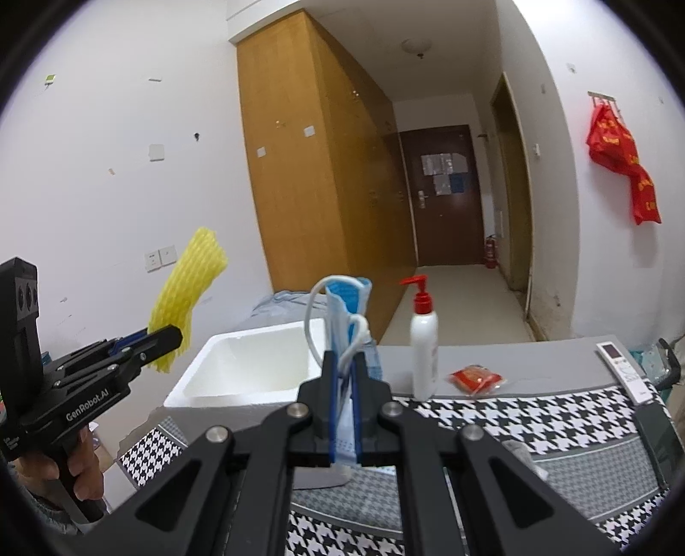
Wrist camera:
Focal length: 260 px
**From where this photo was taken, how far away is pixel (404, 257)?
[A] 1.8 m [B] 0.7 m [C] 3.0 m [D] 1.1 m**
[C] 3.0 m

**Which is closest to the camera between pixel (370, 306) and pixel (448, 135)?
[A] pixel (370, 306) [B] pixel (448, 135)**
[A] pixel (370, 306)

**From where the camera sits, does pixel (359, 132) lie nearer than pixel (169, 171)?
[A] No [B] Yes**
[A] No

**Which lies at the greater depth: pixel (496, 116) or pixel (418, 189)?
[A] pixel (496, 116) [B] pixel (418, 189)**
[B] pixel (418, 189)

